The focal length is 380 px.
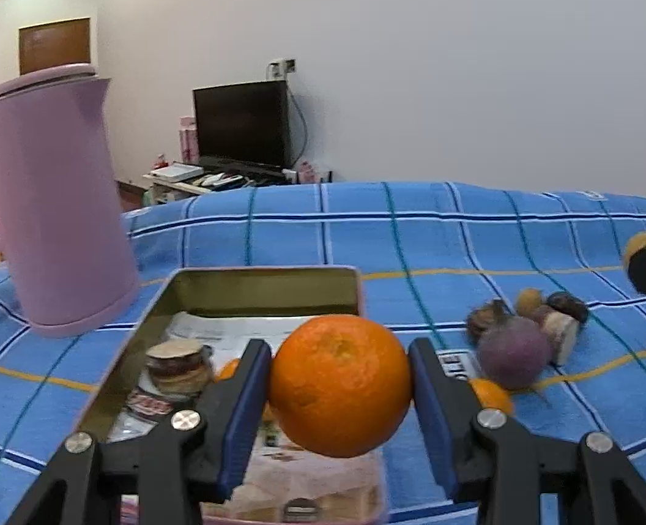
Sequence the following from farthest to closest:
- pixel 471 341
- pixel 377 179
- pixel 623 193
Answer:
pixel 377 179 > pixel 623 193 > pixel 471 341

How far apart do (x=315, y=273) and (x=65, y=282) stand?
0.713 ft

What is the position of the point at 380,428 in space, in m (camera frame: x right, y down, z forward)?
(0.016, 0.047, 0.097)

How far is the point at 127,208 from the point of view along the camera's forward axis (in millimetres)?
3014

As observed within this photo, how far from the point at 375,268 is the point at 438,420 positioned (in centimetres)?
28.7

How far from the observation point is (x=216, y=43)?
194.2 centimetres

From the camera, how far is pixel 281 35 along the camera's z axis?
1.646m

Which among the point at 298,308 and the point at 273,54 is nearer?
the point at 298,308

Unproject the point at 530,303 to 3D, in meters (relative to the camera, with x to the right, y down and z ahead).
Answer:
(0.175, 0.036, 0.281)

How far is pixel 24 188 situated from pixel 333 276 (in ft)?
0.863

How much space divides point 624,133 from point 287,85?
144.5cm

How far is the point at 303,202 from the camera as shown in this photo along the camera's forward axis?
0.411m

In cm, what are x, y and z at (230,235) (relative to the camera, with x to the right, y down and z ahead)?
(-9.8, -2.8, 38.7)

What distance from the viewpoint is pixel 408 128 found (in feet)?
4.728

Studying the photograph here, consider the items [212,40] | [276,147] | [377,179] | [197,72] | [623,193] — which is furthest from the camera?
[197,72]

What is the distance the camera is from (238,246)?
0.381 m

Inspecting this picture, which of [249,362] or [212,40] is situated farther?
[212,40]

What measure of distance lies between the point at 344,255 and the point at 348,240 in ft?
0.064

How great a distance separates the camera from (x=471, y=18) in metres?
1.093

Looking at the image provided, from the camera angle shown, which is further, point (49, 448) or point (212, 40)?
point (212, 40)

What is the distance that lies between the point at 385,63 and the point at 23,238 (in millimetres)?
1495

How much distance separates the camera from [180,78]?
2.274m

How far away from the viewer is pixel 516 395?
8.34 inches
